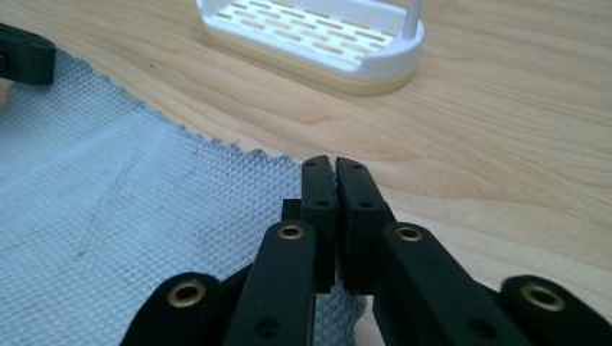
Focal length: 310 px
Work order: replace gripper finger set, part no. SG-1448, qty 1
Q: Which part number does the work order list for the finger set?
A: The work order lists part number SG-1448.
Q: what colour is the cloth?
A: Light blue-grey
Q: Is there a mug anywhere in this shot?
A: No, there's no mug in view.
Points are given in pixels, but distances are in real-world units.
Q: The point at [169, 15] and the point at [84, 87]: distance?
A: 12.3 centimeters
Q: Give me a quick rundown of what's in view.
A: A black gripper with two jaws is at the edge of a textured cloth lying on a wood-grain surface. Behind it is a white plastic rack or tray with slots and a beige base. Part of another black object touches the cloth at the left edge.
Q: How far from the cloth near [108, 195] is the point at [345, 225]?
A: 11.9 centimeters
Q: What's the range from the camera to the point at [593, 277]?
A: 11.7 centimeters
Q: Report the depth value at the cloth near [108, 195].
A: 14.4 centimeters
